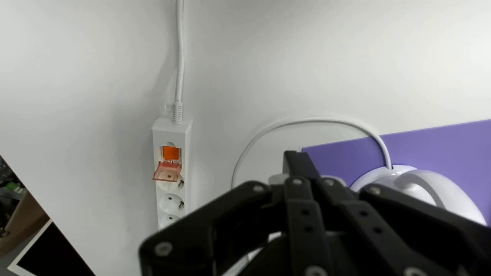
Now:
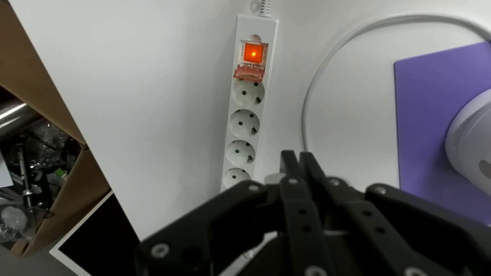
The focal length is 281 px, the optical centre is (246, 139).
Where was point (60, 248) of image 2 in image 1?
[17, 264]
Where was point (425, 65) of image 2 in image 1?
[325, 151]
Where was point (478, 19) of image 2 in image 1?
[363, 122]
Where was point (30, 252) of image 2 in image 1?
out of view
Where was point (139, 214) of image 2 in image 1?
[92, 254]
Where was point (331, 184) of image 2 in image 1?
on the gripper
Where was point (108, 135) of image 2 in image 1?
[58, 195]
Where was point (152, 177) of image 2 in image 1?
[103, 227]
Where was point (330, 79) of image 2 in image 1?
[252, 159]
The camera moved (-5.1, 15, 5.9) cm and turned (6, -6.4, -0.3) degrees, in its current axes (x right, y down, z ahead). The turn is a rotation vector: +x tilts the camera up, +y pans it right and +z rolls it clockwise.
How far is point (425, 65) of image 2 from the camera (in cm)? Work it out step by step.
Match in image 1: (325, 151)
Lens distortion: small
Without the rotation = (325, 151) rotated by (-6, 6.4, 0.3) degrees = (361, 182)
Disparity in y = 182 - 65 = 117 px
Pixels from centre = 182 - 139 = 43 px
Depth = (focal length * move down - pixels from centre * move ahead) / disparity = (281 * 15 - 43 * 5.9) / 117 = (4215 - 253.7) / 117 = 3961.3 / 117 = 33.9 cm
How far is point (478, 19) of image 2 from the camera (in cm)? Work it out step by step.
Match in image 1: (363, 122)
Lens distortion: small
Without the rotation = (363, 122) rotated by (-6, 6.4, 0.3) degrees = (402, 152)
Disparity in y = 152 - 19 = 133 px
Pixels from centre = 152 - 139 = 13 px
Depth = (focal length * move down - pixels from centre * move ahead) / disparity = (281 * 15 - 13 * 5.9) / 133 = (4215 - 76.7) / 133 = 4138.3 / 133 = 31.1 cm
